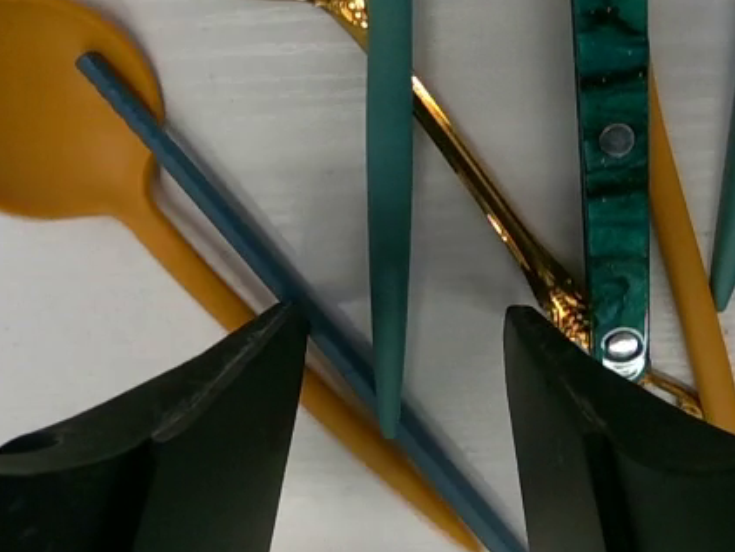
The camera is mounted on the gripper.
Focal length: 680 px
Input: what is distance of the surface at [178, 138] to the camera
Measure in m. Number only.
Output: 0.14
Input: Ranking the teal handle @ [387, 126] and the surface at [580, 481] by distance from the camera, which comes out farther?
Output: teal handle @ [387, 126]
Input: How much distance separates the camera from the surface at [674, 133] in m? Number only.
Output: 0.13
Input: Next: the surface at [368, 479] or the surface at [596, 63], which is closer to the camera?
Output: surface at [596, 63]
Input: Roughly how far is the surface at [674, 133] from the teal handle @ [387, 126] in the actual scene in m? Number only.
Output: 0.06
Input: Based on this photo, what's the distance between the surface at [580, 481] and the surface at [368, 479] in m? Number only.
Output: 0.12
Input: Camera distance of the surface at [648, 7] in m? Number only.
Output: 0.12
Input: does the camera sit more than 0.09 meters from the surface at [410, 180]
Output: Yes.
